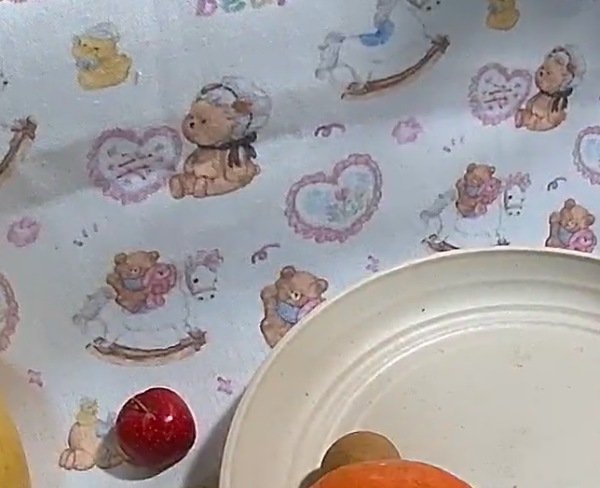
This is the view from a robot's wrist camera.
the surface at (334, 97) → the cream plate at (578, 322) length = 0.12 m
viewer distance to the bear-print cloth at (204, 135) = 0.17 m
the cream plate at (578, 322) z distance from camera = 0.20 m
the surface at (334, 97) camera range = 0.18 m
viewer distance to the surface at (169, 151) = 0.17 m
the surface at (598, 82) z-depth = 0.22 m
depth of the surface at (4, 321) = 0.17 m
